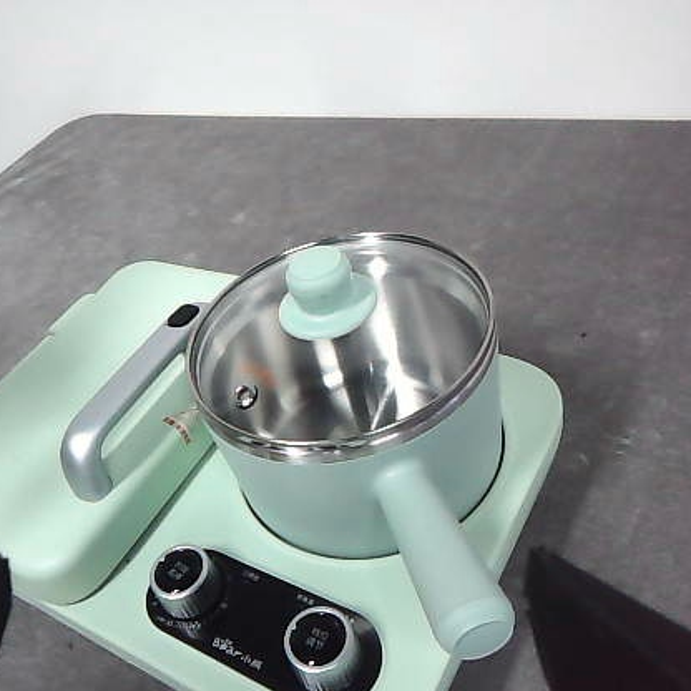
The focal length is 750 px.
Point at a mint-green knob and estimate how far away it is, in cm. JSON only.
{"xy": [329, 299], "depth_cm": 35.4}
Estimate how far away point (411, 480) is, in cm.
33.7
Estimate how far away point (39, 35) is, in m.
1.005
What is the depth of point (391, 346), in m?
0.383
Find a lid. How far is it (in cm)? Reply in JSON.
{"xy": [347, 341], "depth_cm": 37.4}
